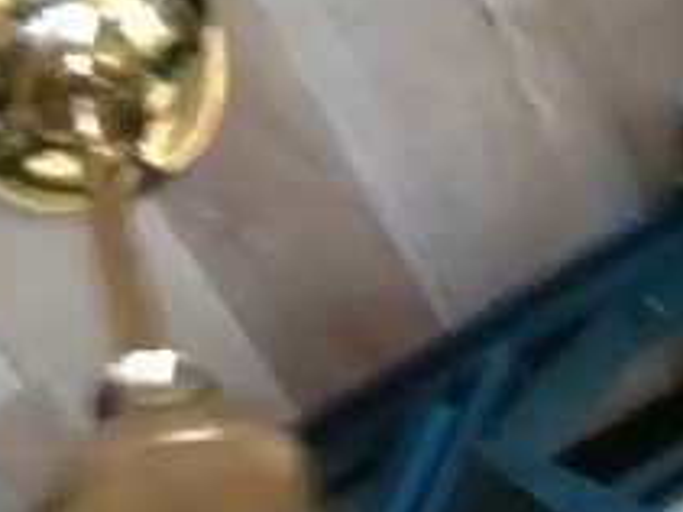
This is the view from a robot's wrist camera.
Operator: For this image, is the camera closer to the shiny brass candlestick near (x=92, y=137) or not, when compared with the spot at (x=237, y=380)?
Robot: yes
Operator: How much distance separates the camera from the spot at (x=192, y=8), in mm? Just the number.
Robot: 231
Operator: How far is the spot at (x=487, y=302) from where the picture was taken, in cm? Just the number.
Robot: 28.6
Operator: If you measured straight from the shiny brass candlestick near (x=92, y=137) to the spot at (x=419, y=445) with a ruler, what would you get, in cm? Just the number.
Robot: 10.7
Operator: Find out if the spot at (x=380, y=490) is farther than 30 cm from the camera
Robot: no
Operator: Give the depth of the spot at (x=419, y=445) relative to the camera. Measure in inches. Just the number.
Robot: 10.2
